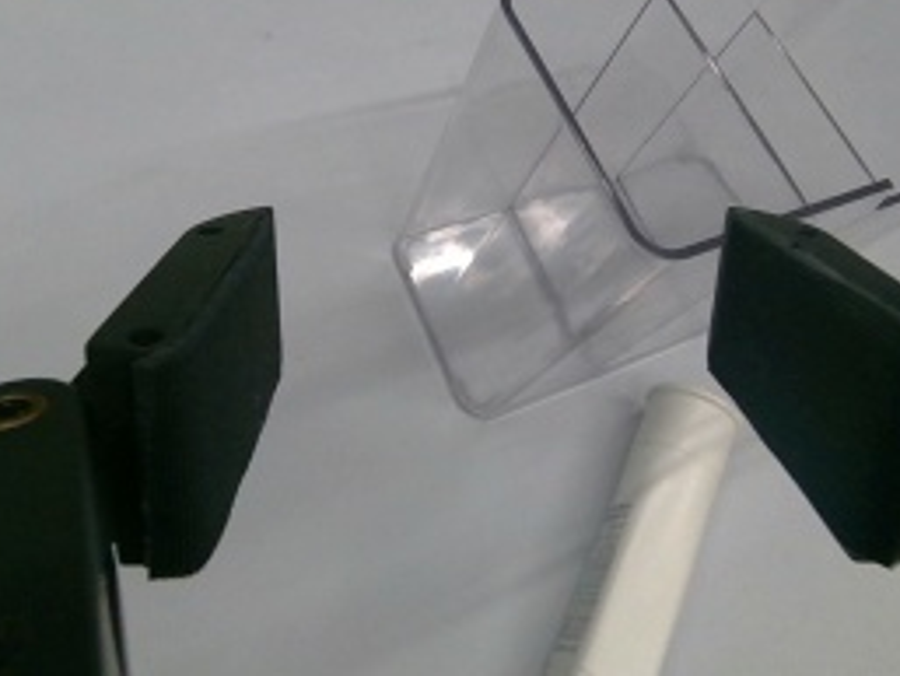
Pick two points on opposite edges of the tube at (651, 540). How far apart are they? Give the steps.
Physical span ≈ 2.2 cm
Edges: (605, 523), (693, 556)
Span in pixels = √((693 − 605)² + (556 − 523)²) = 94 px
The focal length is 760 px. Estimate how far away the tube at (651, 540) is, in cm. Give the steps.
Depth = focal length × physical span / span in pixels = 760 × 2.2 / 94 = 17.8 cm
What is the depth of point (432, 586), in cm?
18.7
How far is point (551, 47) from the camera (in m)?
0.172
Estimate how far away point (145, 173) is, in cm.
21.5
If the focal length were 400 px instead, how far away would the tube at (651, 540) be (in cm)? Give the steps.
Depth = focal length × physical span / span in pixels = 400 × 2.2 / 94 = 9.4 cm
